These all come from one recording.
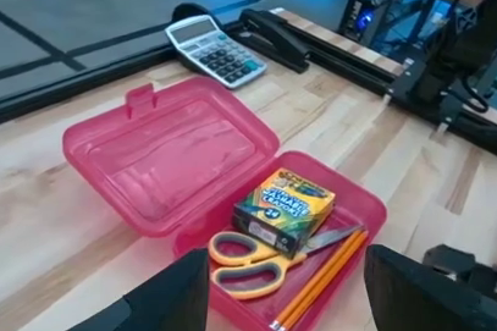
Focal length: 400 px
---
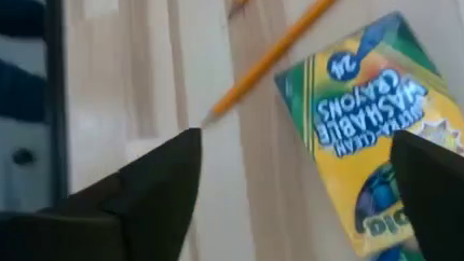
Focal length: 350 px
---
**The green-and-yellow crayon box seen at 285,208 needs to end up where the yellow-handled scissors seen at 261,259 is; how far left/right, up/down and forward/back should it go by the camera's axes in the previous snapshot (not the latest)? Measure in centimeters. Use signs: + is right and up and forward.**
[-2.5, -4.9, -1.5]

